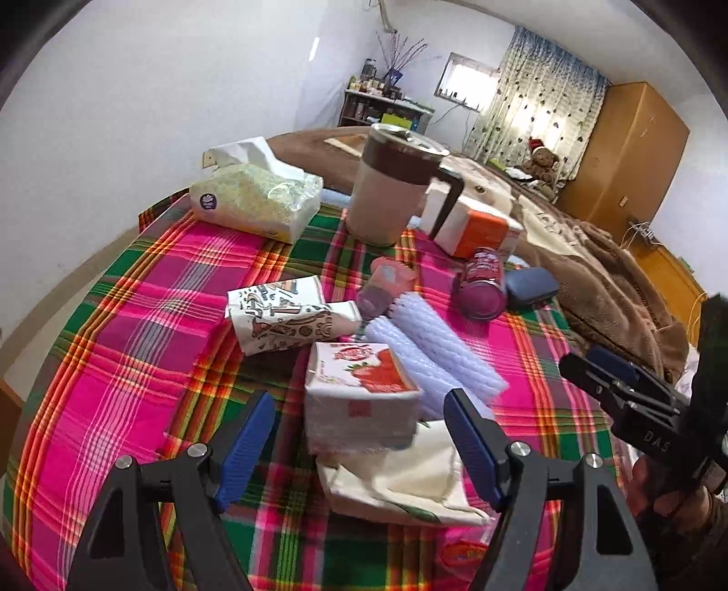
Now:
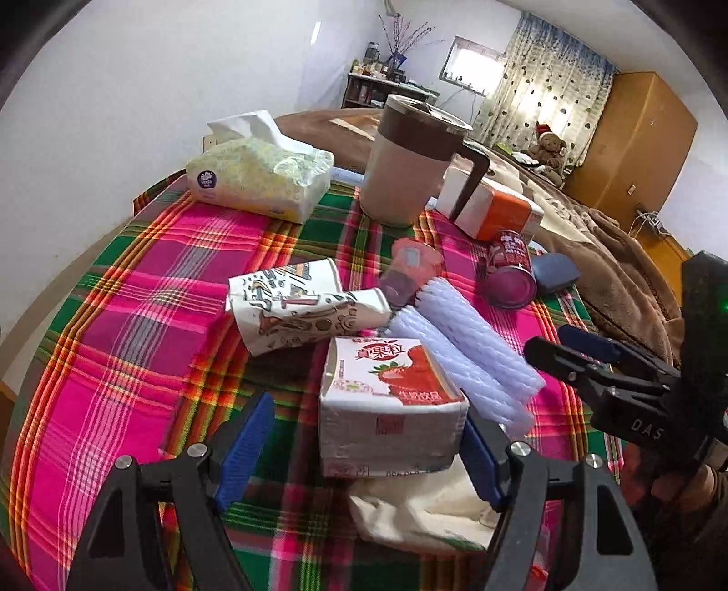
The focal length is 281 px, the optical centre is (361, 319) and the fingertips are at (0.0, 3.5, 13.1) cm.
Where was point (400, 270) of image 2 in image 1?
[378, 285]
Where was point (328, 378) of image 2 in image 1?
[311, 373]
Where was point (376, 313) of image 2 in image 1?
[348, 321]
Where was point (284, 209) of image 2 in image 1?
[277, 231]
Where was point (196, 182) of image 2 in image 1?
[198, 204]
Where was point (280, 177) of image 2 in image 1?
[273, 202]
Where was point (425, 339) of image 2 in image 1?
[393, 343]
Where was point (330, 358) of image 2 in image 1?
[312, 359]
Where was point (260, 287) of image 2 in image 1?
[253, 299]
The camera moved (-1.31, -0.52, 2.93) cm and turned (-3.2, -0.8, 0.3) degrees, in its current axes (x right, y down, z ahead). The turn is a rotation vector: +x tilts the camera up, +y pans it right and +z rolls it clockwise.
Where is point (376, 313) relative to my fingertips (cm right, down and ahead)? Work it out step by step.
In image 1: (348, 321)
Lens distortion: small
Without the rotation = (348, 321) rotated by (3.2, 0.8, -0.3) degrees = (352, 305)
Disparity in x = 352 - 376 = -24 px
Pixels from centre = 352 - 361 = -9 px
Depth = (focal length * move right - pixels from centre * move ahead) / disparity = (281 * (-1.31) - (-9) * 2.93) / (-24) = (-368.11 - (-26.37)) / (-24) = -341.74 / (-24) = 14.2 cm
Right of the camera = (x - centre x) * depth / focal length = (376 - 361) * 14.2 / 281 = 0.8 cm
Down from the camera = (y - centre y) * depth / focal length = (313 - 319) * 14.2 / 281 = -0.3 cm
From the fingertips = (right, down, depth) - fingertips = (0.8, -0.3, 14.2) - (0.0, 3.5, 13.1) = (0.8, -3.8, 1.1) cm
Is that point where the fingertips would close? no
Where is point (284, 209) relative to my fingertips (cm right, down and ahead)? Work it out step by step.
In image 1: (277, 231)
Lens distortion: small
Without the rotation = (277, 231) rotated by (3.2, 0.8, -0.3) degrees = (279, 214)
Disparity in x = 279 - 284 = -5 px, too small to triangulate
Depth ≈ 23.4 cm
Right of the camera ≈ -6.9 cm
Down from the camera ≈ -9.9 cm
From the fingertips = (right, down, depth) - fingertips = (-6.9, -9.9, 23.4) - (0.0, 3.5, 13.1) = (-6.9, -13.4, 10.3) cm
Is that point where the fingertips would close? no
